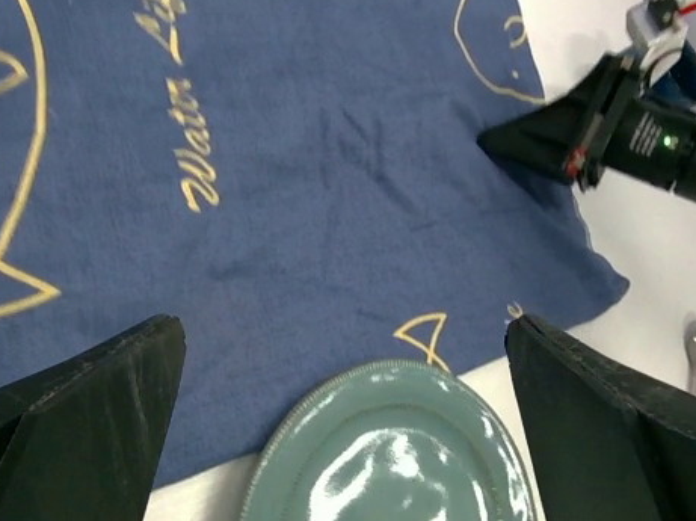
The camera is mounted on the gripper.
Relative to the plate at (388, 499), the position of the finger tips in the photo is higher.
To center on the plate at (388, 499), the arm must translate right.
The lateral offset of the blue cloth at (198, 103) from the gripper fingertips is 93mm to the left.
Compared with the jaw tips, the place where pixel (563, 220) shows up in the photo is higher.
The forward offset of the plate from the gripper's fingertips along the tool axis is 28mm.
